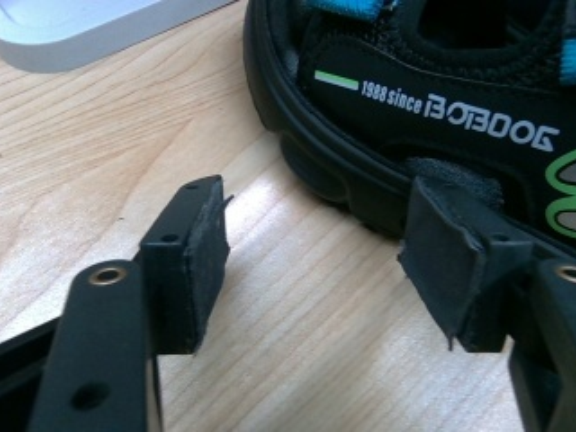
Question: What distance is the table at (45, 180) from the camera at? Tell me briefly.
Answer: Roughly 12.0 centimeters from the viewpoint.

